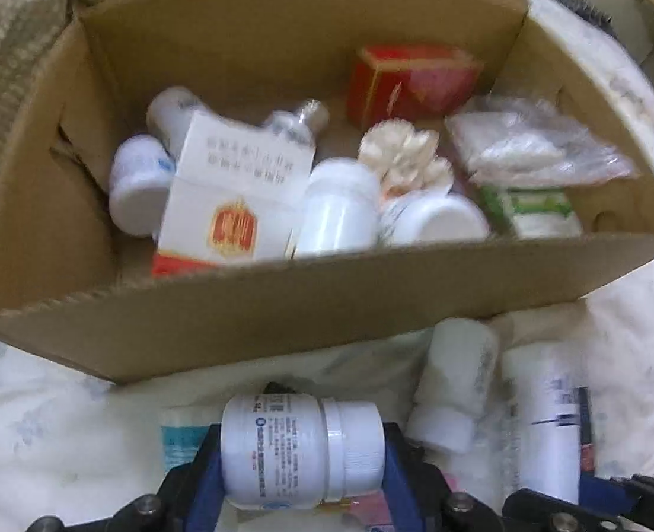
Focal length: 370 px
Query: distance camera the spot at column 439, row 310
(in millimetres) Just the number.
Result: 139
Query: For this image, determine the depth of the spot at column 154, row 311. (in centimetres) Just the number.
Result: 8.1
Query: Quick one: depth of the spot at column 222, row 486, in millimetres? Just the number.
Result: 92
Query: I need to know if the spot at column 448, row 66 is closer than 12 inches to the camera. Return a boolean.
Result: true
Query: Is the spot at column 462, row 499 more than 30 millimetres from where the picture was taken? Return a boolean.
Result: true
